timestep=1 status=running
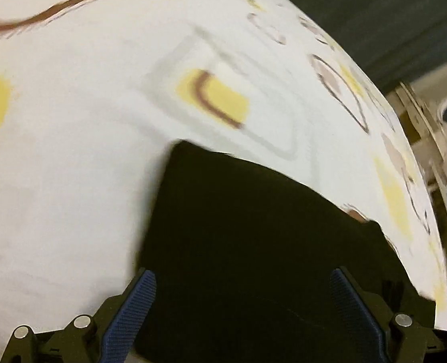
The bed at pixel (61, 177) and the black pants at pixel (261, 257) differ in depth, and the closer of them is the bed.
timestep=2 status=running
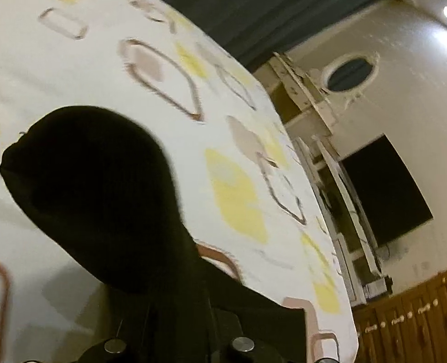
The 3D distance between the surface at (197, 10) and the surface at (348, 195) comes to 2370mm.
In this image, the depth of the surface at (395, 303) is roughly 1428mm.
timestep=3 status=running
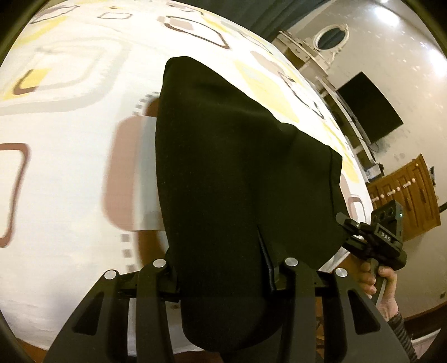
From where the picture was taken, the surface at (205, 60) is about 300mm away.
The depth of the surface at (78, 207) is 97mm.
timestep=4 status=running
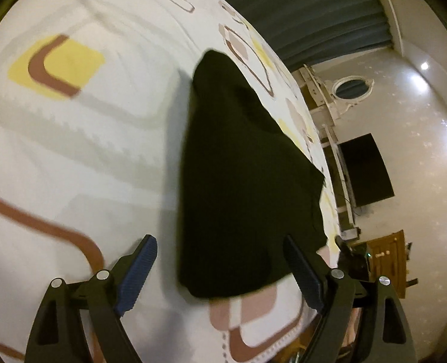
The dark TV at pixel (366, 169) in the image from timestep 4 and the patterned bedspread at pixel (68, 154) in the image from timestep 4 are 2340mm apart.
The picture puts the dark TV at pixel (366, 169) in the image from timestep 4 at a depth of 1652mm.
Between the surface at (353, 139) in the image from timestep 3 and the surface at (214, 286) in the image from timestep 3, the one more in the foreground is the surface at (214, 286) in the image from timestep 3.
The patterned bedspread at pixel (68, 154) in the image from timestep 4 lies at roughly 90mm from the camera.
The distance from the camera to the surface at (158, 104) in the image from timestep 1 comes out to 216mm.
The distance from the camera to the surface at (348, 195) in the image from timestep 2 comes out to 2150mm.
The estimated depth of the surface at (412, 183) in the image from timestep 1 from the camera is 781mm.
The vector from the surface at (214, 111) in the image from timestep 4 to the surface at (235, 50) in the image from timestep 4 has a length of 416mm.
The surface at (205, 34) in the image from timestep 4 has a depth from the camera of 312mm.
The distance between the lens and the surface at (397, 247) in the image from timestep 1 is 408mm.
